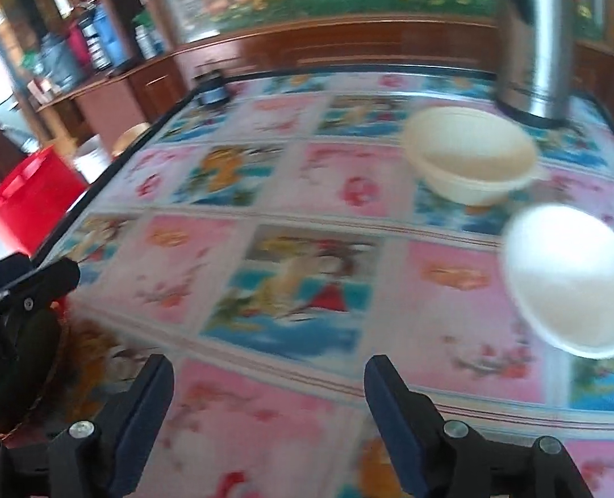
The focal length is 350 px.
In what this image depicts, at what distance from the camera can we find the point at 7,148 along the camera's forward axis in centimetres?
255.5

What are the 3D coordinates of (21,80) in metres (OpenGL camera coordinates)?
(-1.684, 1.080, -1.408)

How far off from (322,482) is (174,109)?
0.662 meters

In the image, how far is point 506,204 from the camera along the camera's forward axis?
11.93 inches

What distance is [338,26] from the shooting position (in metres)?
1.056

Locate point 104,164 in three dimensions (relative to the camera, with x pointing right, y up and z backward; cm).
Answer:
(-111.2, 48.9, -167.6)

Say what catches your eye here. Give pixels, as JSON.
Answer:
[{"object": "bowls", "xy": [573, 281]}]

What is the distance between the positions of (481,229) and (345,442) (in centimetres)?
21.3

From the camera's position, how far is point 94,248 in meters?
0.375

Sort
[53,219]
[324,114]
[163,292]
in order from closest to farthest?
1. [163,292]
2. [324,114]
3. [53,219]

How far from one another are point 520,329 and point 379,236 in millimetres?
143

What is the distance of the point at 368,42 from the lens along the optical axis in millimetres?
1080

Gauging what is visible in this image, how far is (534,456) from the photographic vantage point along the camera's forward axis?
64mm

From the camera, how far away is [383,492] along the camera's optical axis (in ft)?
0.544

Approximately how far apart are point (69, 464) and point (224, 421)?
17.6 centimetres

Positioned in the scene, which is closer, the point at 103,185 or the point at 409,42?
the point at 103,185

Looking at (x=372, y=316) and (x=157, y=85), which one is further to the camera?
(x=157, y=85)

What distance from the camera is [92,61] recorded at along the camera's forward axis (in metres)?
1.432
